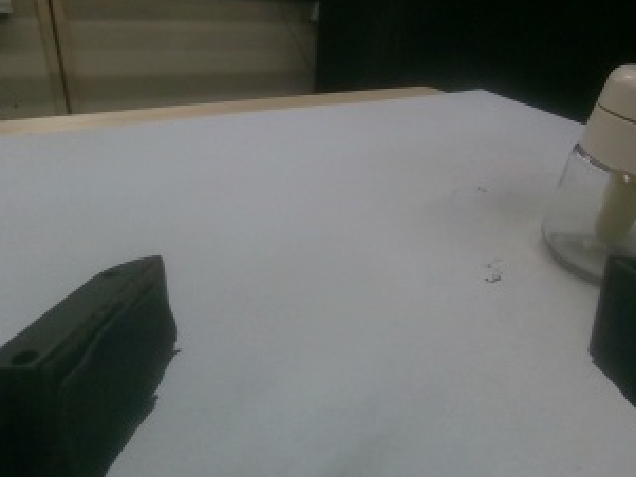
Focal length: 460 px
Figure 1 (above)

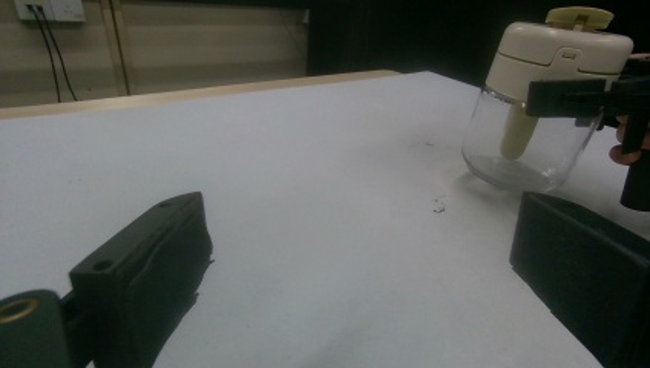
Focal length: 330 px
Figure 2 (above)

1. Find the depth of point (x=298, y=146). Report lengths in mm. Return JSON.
{"value_mm": 328}
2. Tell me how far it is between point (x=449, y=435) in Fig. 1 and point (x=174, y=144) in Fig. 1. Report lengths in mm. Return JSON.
{"value_mm": 296}
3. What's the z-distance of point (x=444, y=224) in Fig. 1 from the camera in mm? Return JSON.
{"value_mm": 312}
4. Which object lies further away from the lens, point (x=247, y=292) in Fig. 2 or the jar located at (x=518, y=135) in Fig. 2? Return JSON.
{"value": "jar located at (x=518, y=135) in Fig. 2"}
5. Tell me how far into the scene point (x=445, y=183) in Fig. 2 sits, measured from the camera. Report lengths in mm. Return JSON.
{"value_mm": 304}
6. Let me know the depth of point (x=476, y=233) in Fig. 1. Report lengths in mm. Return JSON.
{"value_mm": 308}
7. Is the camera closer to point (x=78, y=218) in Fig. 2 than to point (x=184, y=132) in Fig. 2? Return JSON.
{"value": true}
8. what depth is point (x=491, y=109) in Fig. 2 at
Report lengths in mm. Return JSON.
{"value_mm": 254}
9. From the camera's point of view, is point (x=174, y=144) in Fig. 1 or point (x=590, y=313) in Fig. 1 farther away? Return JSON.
{"value": "point (x=174, y=144) in Fig. 1"}
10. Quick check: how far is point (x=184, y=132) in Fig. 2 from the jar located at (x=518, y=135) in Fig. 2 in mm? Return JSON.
{"value_mm": 291}
